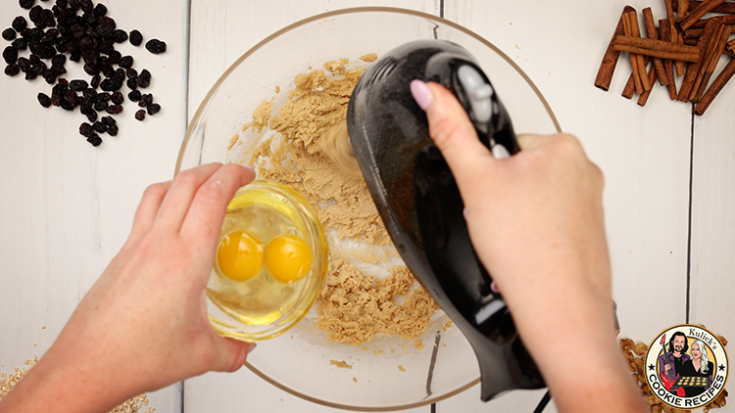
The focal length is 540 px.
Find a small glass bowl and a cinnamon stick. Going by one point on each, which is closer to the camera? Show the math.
Small glass bowl: pixel (264, 290), depth ~ 33.0 cm
Cinnamon stick: pixel (660, 52), depth ~ 41.4 cm
Compare the depths: 33.0 < 41.4
Answer: small glass bowl
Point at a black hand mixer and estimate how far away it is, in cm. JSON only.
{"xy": [435, 196], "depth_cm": 27.8}
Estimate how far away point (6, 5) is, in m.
0.43
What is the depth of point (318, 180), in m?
0.39
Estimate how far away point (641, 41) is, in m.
0.41
